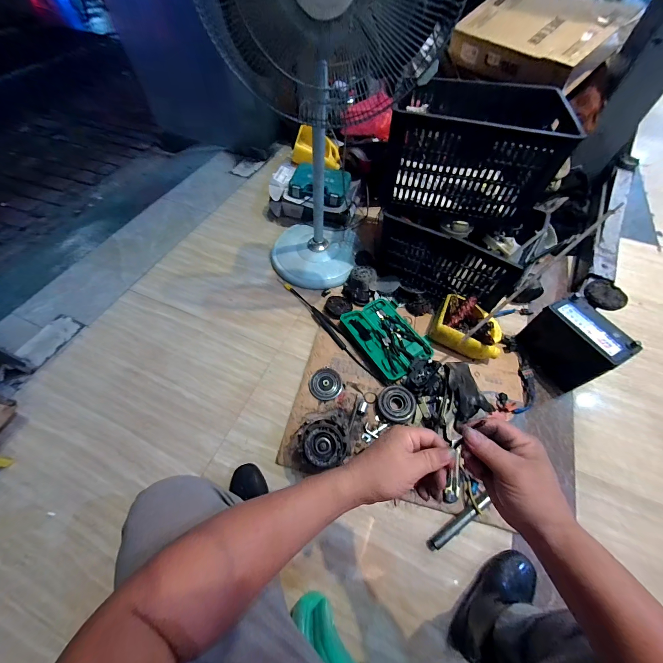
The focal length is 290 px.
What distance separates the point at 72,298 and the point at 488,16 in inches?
83.19

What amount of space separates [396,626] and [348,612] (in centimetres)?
11.2

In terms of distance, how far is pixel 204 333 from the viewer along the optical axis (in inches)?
41.37

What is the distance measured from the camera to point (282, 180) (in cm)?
129.7

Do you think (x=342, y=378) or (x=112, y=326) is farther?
(x=112, y=326)

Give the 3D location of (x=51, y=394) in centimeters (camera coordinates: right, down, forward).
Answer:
(-88.1, 19.8, 90.7)

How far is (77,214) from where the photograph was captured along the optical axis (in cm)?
159.6

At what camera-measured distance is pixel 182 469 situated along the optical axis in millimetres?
799

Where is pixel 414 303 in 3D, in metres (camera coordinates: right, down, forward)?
(0.311, -0.105, 1.081)

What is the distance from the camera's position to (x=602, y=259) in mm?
1151

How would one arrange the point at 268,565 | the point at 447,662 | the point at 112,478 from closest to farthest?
the point at 268,565 → the point at 447,662 → the point at 112,478

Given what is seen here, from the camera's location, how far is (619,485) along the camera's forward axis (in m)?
0.82

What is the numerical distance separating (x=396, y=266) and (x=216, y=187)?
1091mm

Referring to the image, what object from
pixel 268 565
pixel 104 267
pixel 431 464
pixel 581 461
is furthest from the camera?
pixel 104 267

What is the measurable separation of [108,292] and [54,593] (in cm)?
91.2

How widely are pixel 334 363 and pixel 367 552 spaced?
511 millimetres

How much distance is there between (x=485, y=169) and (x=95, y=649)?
1.11 metres

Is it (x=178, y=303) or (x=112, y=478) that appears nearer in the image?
(x=112, y=478)

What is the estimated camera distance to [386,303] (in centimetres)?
108.5

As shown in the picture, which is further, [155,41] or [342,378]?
[155,41]

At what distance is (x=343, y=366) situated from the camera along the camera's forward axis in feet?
3.15

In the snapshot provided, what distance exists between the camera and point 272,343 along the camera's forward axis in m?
1.03

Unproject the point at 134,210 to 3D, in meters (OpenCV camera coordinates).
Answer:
(-1.013, -0.620, 1.482)
